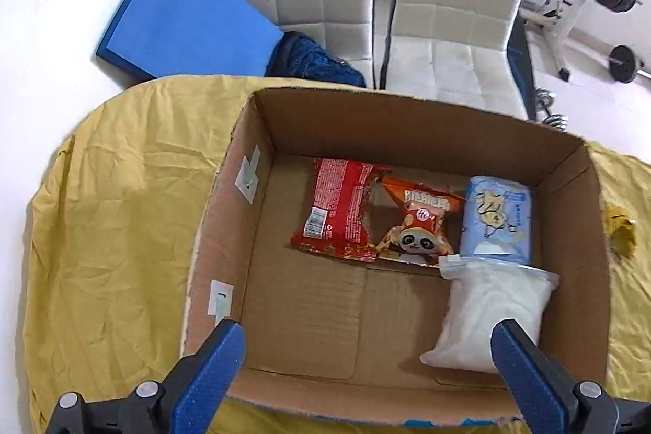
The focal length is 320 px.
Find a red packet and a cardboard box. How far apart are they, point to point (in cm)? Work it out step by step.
Red packet: pixel (336, 208), depth ≈ 29.6 cm
Cardboard box: pixel (596, 273), depth ≈ 22.7 cm
Offset across the image ≈ 23.8 cm
Depth offset = 29.6 - 22.7 = 6.9 cm
Distance = sqrt(offset across the image^2 + depth offset^2) = sqrt(23.8^2 + 6.9^2) = 24.8 cm
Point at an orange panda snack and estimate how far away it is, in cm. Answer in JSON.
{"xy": [419, 225], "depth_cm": 27.9}
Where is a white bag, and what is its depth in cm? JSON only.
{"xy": [489, 315], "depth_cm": 24.7}
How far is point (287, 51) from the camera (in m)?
0.698
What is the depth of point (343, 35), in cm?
75.8
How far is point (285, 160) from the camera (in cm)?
34.6
